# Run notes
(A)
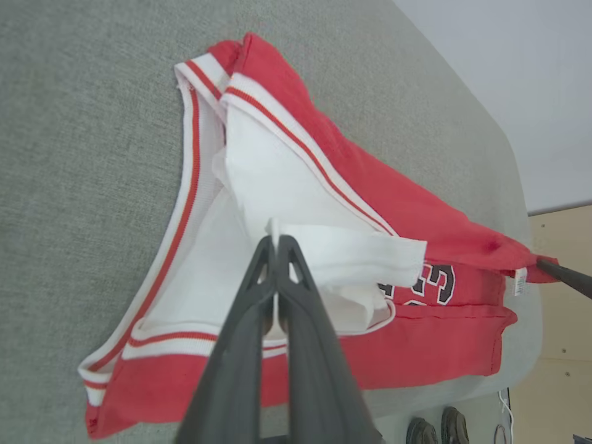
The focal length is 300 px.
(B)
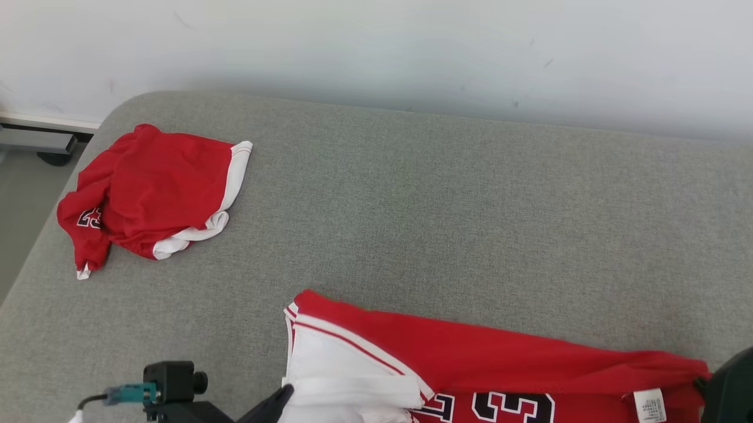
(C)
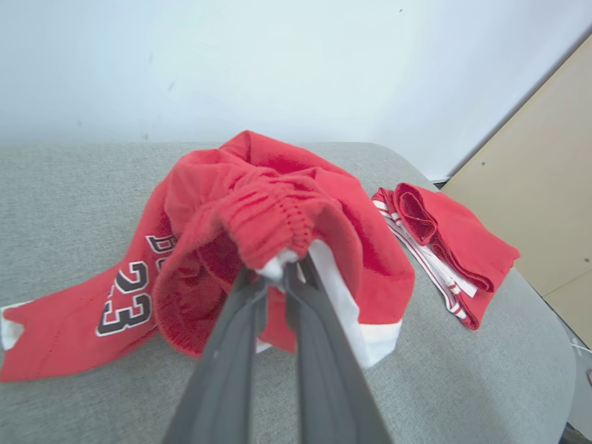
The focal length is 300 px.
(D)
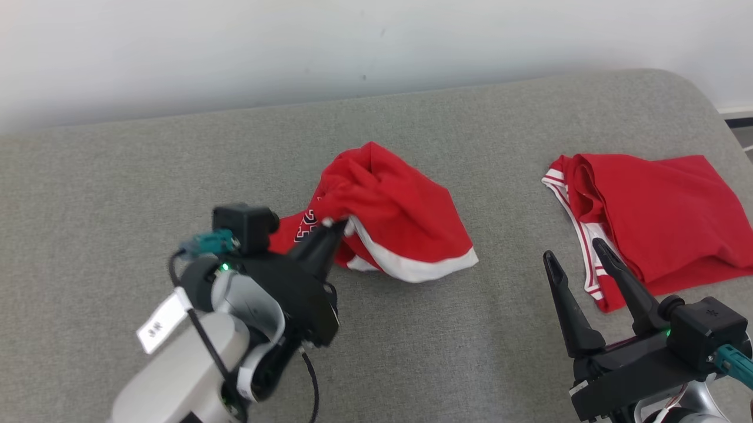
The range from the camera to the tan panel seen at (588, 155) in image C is one hundred three centimetres.
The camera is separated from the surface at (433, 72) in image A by thirty-five centimetres.
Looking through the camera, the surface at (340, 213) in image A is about seventeen centimetres away.
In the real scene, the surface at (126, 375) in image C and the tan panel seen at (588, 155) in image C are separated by one hundred forty-three centimetres, point to point.
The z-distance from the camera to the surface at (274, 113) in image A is fifteen centimetres.
